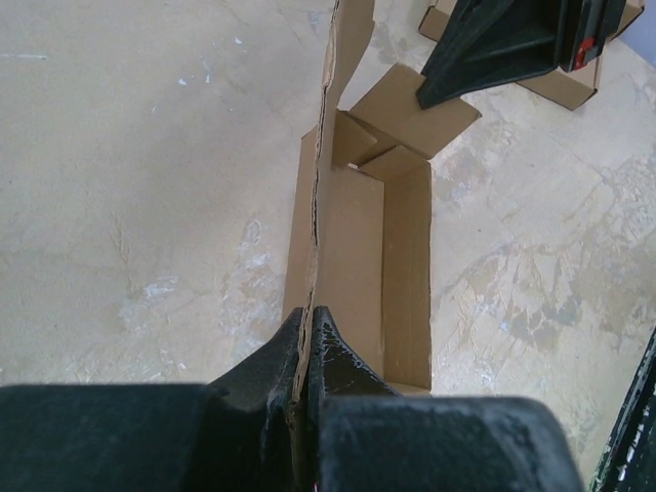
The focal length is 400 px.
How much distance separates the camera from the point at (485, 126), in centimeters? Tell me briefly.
The point at (485, 126) sits 41 cm from the camera.

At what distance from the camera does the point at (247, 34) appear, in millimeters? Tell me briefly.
In this image, the depth of the point at (247, 34) is roughly 378 mm.

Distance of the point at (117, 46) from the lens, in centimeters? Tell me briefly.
The distance from the camera to the point at (117, 46) is 34 cm.

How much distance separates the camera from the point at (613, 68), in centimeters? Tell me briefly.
The distance between the lens and the point at (613, 68) is 50 cm.

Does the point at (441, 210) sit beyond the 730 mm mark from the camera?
Nope

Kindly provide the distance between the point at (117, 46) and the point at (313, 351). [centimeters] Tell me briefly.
The point at (117, 46) and the point at (313, 351) sit about 36 cm from each other.

